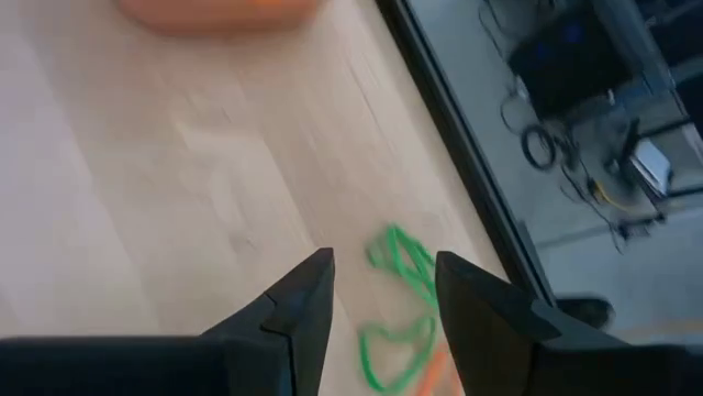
Query: Which one's further back, point [149, 100] or point [420, 380]?
[a] point [420, 380]
[b] point [149, 100]
Result: [a]
Query: What's the spatial distance between point [679, 312] and point [446, 277]?
[a] 6897 millimetres
[b] 3144 millimetres
Result: [b]
Query: If I drew a straight line from point [420, 380] to point [81, 118], how long would it be?
[a] 502 millimetres
[b] 63 millimetres
[c] 251 millimetres
[d] 125 millimetres
Result: [c]
Query: What's farther from the viewpoint: point [81, 118] or point [190, 31]?
[a] point [81, 118]
[b] point [190, 31]
Result: [b]
Query: What's the length of the vector from point [190, 31] to point [591, 245]?
[a] 2316 millimetres
[b] 4896 millimetres
Result: [a]
Query: Tell me by how much point [679, 312] is farther from the camera than point [591, 245].
[a] 320 millimetres
[b] 480 millimetres
Result: [a]
Query: what depth is point [446, 277] at
[a] 183 millimetres
[b] 92 millimetres
Result: [b]
